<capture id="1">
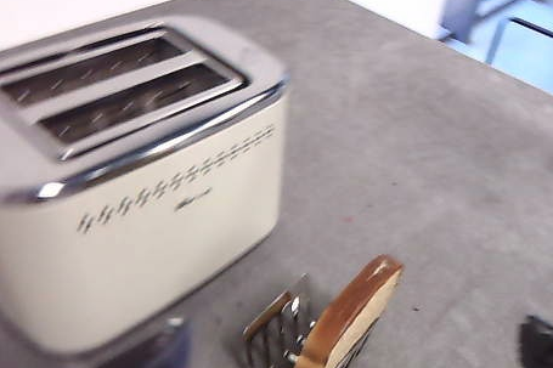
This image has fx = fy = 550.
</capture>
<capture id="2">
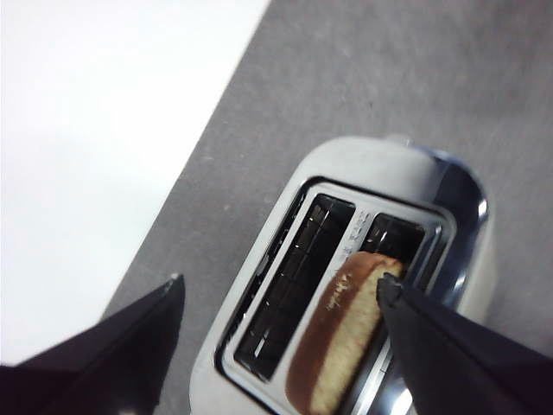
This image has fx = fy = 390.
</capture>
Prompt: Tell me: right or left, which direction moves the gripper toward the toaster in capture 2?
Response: Right.

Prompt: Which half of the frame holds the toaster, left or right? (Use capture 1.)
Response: Left.

